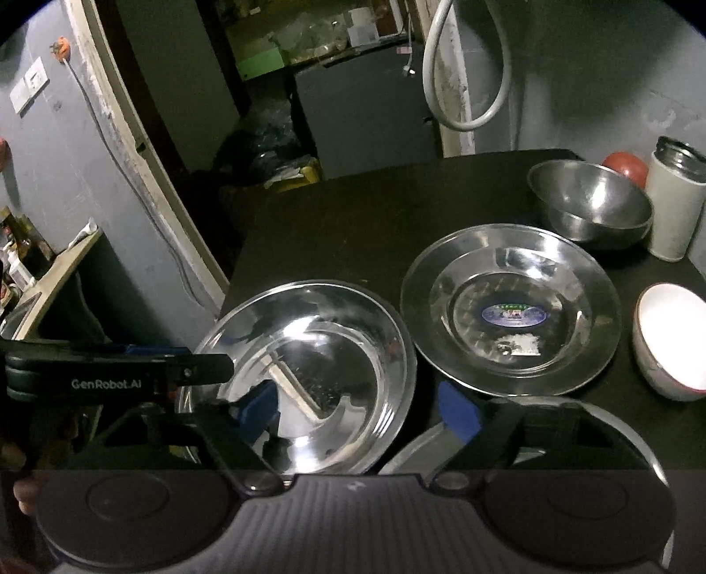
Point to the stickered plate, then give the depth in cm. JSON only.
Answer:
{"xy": [512, 317], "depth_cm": 22.0}

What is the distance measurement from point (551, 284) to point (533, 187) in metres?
0.09

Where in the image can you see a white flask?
(675,202)

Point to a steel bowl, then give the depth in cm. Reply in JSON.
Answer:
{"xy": [591, 202], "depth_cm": 25.4}

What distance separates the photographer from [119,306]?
90.1 centimetres

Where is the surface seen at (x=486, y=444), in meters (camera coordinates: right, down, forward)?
(0.029, 0.033, 0.067)

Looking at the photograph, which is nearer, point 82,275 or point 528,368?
point 528,368

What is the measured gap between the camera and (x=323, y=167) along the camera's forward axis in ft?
3.40

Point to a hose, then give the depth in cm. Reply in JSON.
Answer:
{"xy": [505, 73], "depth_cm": 43.7}

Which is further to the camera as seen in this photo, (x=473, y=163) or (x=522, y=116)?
(x=522, y=116)

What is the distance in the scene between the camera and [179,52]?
1094 mm

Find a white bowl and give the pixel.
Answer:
(671, 339)

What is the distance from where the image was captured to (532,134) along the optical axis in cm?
51.0

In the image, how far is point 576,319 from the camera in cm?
19.9

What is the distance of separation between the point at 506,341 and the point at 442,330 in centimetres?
4.6

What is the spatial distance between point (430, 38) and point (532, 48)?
0.599ft

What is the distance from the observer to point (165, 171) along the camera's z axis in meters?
0.69

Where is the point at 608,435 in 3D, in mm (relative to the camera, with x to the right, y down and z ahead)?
(65, 34, 62)

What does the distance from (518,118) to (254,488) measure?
72.7 cm

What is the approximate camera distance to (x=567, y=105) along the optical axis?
357 mm

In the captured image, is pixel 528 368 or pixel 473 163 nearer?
pixel 528 368

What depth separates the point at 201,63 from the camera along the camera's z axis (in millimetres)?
1242
